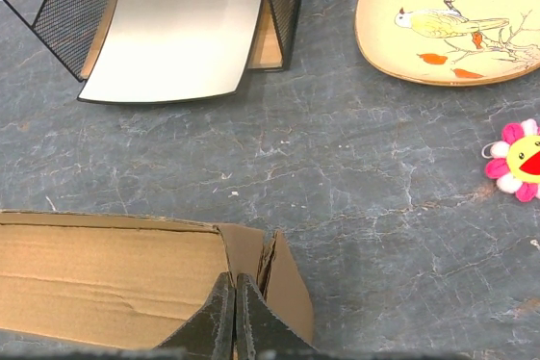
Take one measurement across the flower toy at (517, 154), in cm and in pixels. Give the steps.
Actual span ≈ 6.2 cm
Endpoints: (517, 123), (517, 197)
Span in the image = 197 − 123 = 74 px
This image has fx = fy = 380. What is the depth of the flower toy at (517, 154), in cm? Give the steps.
Distance = focal length × actual span ÷ span in the image = 380 × 6.2 ÷ 74 = 31.8 cm
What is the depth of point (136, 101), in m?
0.438
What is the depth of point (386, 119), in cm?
37.4
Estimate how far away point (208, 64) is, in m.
0.427
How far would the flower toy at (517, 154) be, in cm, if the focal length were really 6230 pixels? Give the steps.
Distance = focal length × actual span ÷ span in the image = 6230 × 6.2 ÷ 74 = 522.0 cm
